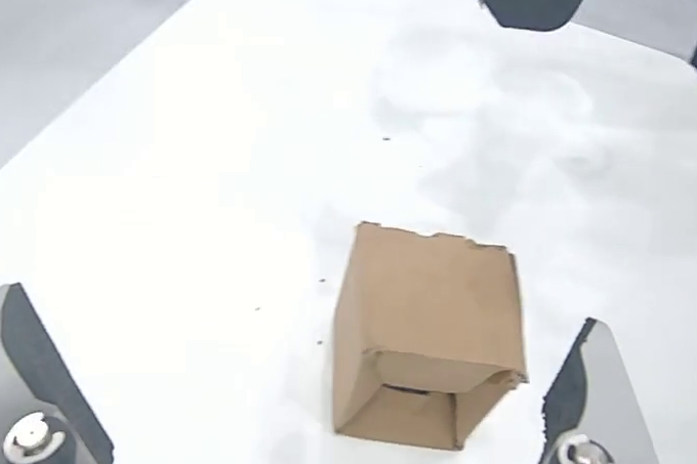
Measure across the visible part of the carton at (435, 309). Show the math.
True size ≈ 11.6 cm
Opposite edges: (415, 446), (447, 234)
Size in pixels = sqrt((447 - 415)^2 + (446 - 234)^2) = 214 px
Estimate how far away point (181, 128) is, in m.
0.402
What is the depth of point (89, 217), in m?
0.335
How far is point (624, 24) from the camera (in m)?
2.178
